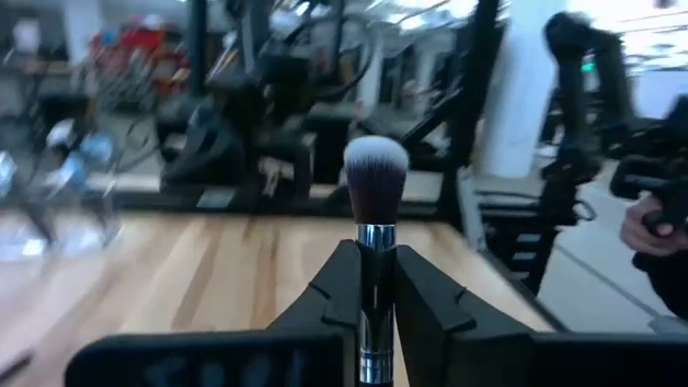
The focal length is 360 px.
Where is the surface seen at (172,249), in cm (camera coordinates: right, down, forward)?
(-22.9, 7.5, 47.4)

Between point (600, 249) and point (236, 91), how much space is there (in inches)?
122.00

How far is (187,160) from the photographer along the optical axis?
0.323m

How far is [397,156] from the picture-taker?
98 millimetres

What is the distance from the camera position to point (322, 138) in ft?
2.959

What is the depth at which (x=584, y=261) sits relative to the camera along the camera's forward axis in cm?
242.2

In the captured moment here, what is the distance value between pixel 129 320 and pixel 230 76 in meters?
0.259

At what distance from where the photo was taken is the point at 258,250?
0.495 metres

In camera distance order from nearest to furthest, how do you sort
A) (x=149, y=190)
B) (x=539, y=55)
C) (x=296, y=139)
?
1. (x=296, y=139)
2. (x=149, y=190)
3. (x=539, y=55)

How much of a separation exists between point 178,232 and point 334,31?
1.900 ft

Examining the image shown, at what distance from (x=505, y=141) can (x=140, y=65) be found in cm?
419.1

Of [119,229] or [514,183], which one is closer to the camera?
[119,229]

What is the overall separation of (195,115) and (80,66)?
15.165 ft

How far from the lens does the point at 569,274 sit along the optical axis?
2.204 metres

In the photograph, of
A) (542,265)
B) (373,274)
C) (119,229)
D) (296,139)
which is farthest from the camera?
(542,265)

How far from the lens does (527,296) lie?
0.441 m

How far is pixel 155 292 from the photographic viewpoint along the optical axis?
38.5cm

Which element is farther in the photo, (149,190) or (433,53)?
(433,53)

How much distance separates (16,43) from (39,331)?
462.1cm

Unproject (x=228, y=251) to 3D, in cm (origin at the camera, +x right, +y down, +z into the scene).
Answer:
(-15.8, 7.9, 48.4)

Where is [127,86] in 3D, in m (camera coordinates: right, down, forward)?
(-2.492, -1.236, 4.090)

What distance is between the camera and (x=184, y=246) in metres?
0.487
